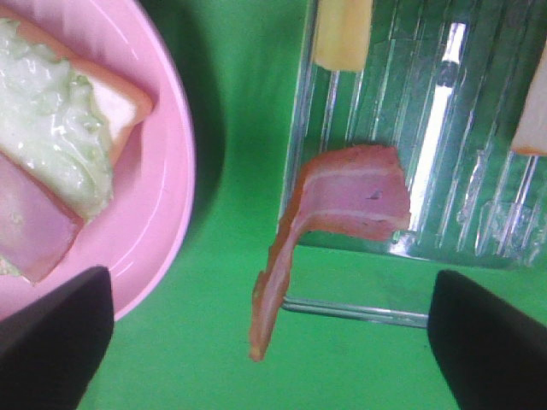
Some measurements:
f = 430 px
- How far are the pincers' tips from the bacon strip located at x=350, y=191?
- Distance is 3.6 in.
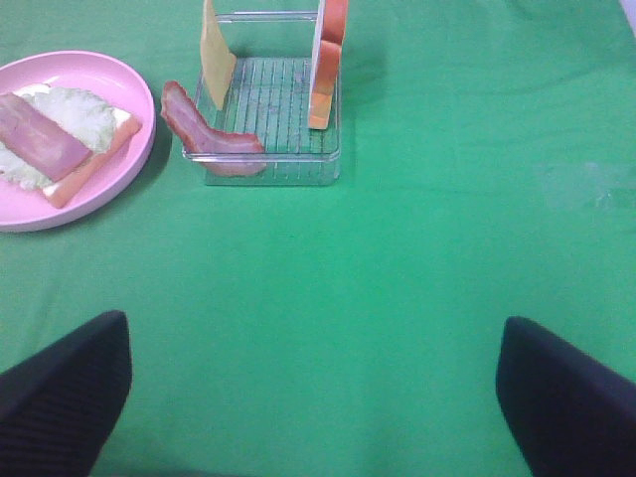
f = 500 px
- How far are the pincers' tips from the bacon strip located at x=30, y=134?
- Distance is 16.7 in.
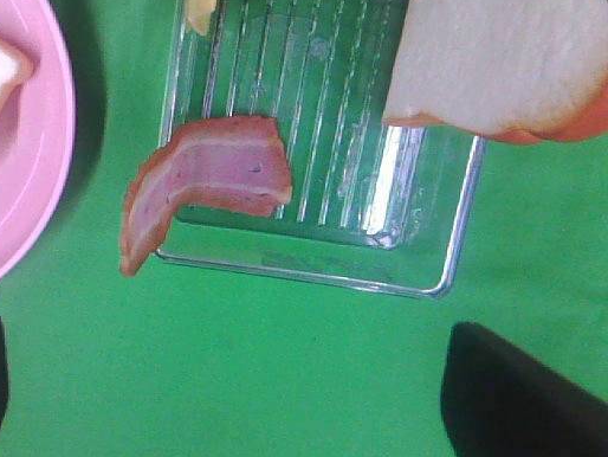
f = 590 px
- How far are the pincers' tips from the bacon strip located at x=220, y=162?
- Distance is 6.5 in.
